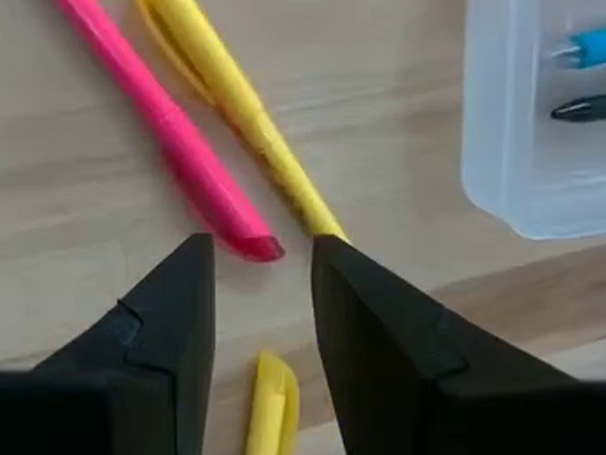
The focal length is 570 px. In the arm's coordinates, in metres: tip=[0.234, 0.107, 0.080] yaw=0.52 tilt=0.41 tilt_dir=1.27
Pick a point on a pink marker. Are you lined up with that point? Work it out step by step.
Pink marker: at (225, 207)
Where the gripper would land: (170, 203)
Error right in the image: about 0.016 m
Error up in the image: about -0.001 m
Image right, in the arm's axes = (cos(yaw), sin(yaw)) = (cos(0.52), sin(0.52)) = (0.868, 0.497)
Image up, in the arm's axes = (-sin(yaw), cos(yaw)) = (-0.497, 0.868)
Move = error right * image right + error up * image up = 0.016 * (0.868, 0.497) + (-0.001) * (-0.497, 0.868) = (0.014, 0.007) m
New position = tip + move = (0.234, 0.107) + (0.014, 0.007) = (0.248, 0.114) m
Distance to move = sqrt(0.014^2 + 0.007^2) = 0.016 m
Lined up (within 0.02 m)? 0.016 < 0.02, so yes
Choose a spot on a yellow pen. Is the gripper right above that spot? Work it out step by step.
Yellow pen: at (177, 23)
Where the gripper would land: (170, 203)
Error right in the image: about 0.000 m
Error up in the image: about 0.059 m
Image right, in the arm's axes = (cos(yaw), sin(yaw)) = (cos(0.52), sin(0.52)) = (0.868, 0.497)
Image up, in the arm's axes = (-sin(yaw), cos(yaw)) = (-0.497, 0.868)
Move = error right * image right + error up * image up = 0.000 * (0.868, 0.497) + 0.059 * (-0.497, 0.868) = (-0.029, 0.051) m
New position = tip + move = (0.234, 0.107) + (-0.029, 0.051) = (0.205, 0.158) m
Distance to move = sqrt((-0.029)^2 + 0.051^2) = 0.059 m
Lined up (within 0.02 m)? 0.059 >= 0.02, so no
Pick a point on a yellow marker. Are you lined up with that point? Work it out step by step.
Yellow marker: at (275, 412)
Where the gripper would land: (170, 203)
Error right in the image: about 0.037 m
Error up in the image: about -0.078 m
Image right, in the arm's axes = (cos(yaw), sin(yaw)) = (cos(0.52), sin(0.52)) = (0.868, 0.497)
Image up, in the arm's axes = (-sin(yaw), cos(yaw)) = (-0.497, 0.868)
Move = error right * image right + error up * image up = 0.037 * (0.868, 0.497) + (-0.078) * (-0.497, 0.868) = (0.071, -0.049) m
New position = tip + move = (0.234, 0.107) + (0.071, -0.049) = (0.305, 0.058) m
Distance to move = sqrt(0.071^2 + (-0.049)^2) = 0.086 m
Lined up (within 0.02 m)? 0.086 >= 0.02, so no
